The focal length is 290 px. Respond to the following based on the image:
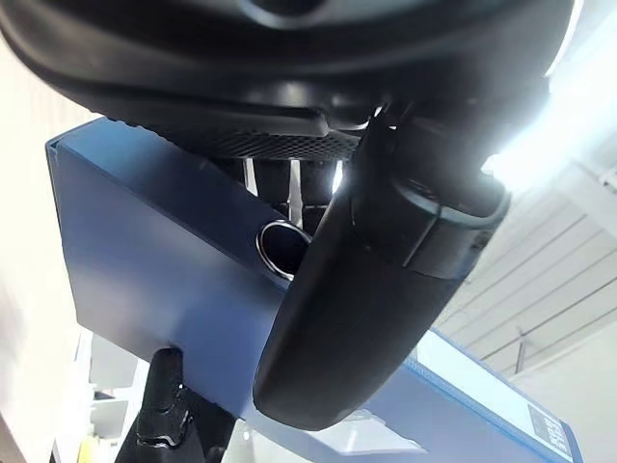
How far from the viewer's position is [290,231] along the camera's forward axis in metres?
0.097

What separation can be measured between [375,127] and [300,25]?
18 millimetres

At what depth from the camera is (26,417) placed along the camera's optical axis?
23.8 cm

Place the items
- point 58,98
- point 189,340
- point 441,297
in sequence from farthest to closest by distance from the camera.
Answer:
point 58,98 > point 189,340 > point 441,297

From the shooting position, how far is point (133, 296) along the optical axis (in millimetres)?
117

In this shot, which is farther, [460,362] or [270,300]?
[460,362]

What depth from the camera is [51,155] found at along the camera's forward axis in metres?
0.083

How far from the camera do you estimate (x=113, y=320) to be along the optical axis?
5.17 inches

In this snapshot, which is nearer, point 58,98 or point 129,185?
point 129,185

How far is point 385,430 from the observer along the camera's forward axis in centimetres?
15.5

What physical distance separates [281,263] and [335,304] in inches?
1.91

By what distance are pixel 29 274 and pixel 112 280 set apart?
158mm

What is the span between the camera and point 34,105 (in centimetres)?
16.7

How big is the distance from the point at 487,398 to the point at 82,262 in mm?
177

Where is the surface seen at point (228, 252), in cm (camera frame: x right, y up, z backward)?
(-2.8, -0.2, -9.0)

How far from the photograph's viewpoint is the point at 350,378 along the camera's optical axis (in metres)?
0.061

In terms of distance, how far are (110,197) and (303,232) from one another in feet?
0.192

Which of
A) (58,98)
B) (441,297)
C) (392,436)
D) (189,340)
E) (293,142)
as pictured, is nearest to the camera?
(441,297)

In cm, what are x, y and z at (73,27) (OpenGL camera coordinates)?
(-3.2, 2.9, -3.7)

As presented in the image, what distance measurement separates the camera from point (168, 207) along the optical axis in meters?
0.087

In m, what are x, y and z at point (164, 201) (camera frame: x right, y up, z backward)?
(-0.047, 0.014, -0.087)

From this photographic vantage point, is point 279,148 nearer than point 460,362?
Yes
